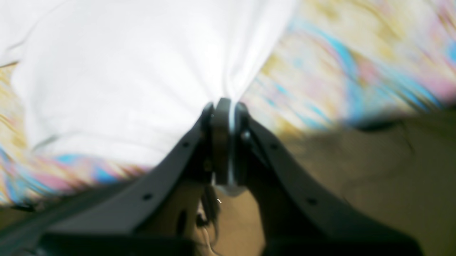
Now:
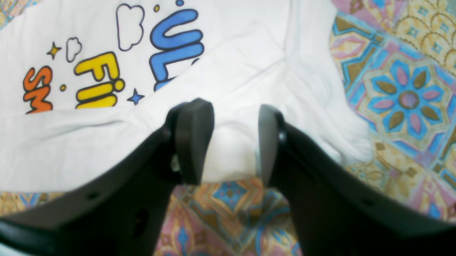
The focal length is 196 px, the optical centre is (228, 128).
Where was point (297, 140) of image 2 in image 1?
on the gripper
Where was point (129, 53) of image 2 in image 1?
out of view
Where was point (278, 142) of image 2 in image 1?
on the gripper
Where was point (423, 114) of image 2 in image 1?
out of view
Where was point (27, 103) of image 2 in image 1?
out of view
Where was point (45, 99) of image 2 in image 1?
out of view
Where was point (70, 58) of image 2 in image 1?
out of view
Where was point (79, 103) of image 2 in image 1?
out of view
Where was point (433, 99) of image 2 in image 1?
out of view
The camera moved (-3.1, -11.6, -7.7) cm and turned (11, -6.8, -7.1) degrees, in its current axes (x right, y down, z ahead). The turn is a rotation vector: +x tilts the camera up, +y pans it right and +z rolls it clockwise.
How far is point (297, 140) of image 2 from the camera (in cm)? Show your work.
Same point in image 1: it moves with the camera, so can't triangulate
Depth by eye ≈ 8.2 cm
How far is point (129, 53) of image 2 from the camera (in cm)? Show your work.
Same point in image 1: out of view, so can't triangulate
Depth by eye ≈ 26.5 cm
